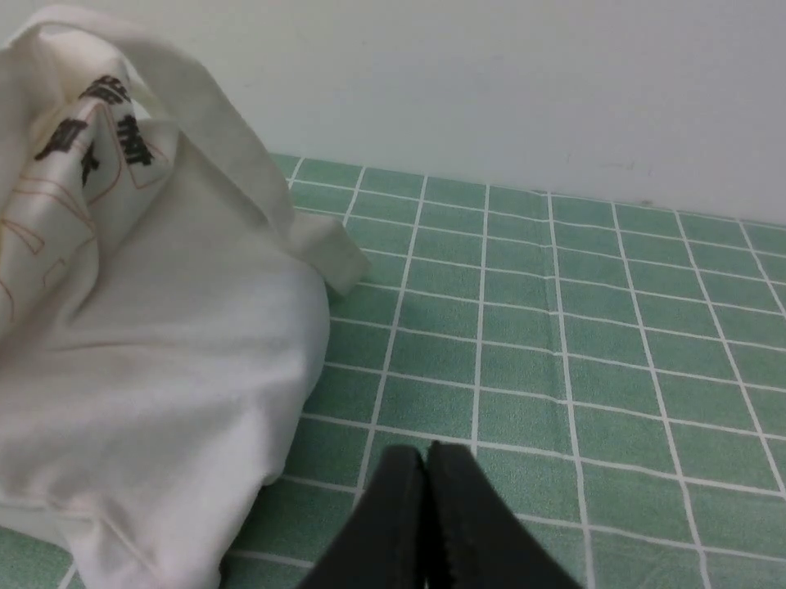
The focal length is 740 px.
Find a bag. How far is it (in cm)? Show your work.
Pixel: (108, 344)
Edge pixels: (2, 525), (162, 42)
Apparent span = √((162 − 2)² + (525 − 42)²) = 509 px
Real span ≈ 18.4 cm
Distance = focal length × real span / apparent span = 740 × 18.4 / 509 = 26.8 cm
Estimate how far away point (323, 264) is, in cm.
36.0
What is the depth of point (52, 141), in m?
0.242
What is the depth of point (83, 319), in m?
0.275
